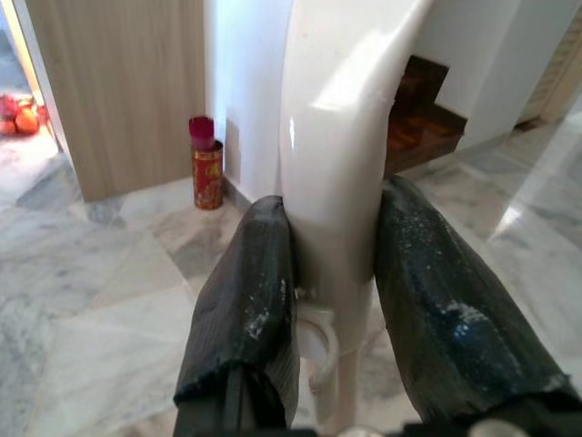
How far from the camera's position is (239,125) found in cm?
113.3

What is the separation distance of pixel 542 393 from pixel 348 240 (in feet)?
0.15

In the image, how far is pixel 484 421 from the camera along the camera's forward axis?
0.279 ft

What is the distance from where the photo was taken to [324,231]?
75 millimetres

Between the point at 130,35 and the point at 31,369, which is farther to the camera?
the point at 130,35

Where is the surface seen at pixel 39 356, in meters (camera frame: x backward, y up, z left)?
(-0.832, -0.325, 0.568)

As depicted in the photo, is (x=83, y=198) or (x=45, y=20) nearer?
(x=45, y=20)

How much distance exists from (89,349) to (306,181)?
38.04 inches

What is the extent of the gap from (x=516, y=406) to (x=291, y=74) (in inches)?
3.05

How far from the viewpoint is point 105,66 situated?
3.359 feet

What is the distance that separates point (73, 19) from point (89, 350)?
807 mm

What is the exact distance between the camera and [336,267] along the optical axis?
3.09 inches

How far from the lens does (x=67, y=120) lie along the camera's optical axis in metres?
1.05

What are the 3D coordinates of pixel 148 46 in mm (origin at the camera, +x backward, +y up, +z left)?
(-1061, 477, 410)

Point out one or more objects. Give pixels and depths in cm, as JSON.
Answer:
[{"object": "dustpan handle", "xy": [340, 136], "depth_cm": 6.7}]

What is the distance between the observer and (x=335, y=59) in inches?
2.61

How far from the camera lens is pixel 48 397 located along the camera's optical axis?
2.564 feet

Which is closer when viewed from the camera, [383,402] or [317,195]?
[317,195]
